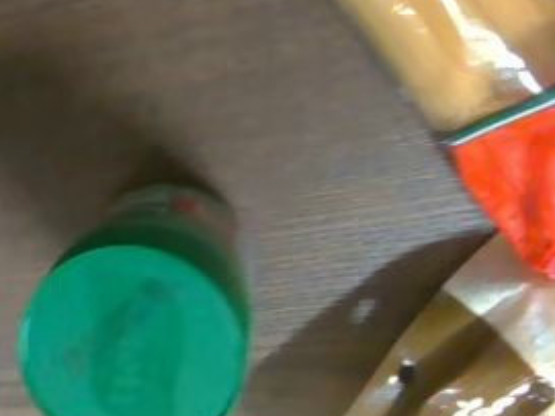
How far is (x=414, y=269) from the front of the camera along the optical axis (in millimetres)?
270

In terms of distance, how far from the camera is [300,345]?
27.7 cm

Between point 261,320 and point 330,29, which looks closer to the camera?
point 330,29

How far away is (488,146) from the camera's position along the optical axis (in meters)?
0.229

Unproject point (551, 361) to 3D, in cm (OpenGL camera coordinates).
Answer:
(9.5, -5.3, -24.2)

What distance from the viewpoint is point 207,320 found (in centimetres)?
18.5

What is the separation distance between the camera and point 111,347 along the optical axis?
18.5cm

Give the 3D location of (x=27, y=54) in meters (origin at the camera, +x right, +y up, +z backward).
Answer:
(-0.096, 0.059, -0.246)

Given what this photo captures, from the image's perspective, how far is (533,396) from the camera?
0.246 m

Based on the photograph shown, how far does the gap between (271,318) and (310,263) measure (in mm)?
28

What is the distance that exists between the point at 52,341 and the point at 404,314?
0.478ft

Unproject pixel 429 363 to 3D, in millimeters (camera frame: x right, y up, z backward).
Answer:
(55, -58, -254)

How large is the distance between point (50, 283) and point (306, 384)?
136mm

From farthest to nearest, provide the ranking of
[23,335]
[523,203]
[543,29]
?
[523,203], [543,29], [23,335]

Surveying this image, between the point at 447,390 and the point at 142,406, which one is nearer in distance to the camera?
the point at 142,406

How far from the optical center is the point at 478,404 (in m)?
0.249

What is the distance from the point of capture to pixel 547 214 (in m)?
0.230

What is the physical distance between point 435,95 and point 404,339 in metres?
0.091

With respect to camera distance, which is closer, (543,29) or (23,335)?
(23,335)

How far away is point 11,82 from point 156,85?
2.24 inches

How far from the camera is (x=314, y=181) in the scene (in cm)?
26.0

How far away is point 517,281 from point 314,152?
0.088 meters

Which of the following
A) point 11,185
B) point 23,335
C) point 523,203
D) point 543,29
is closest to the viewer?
point 23,335
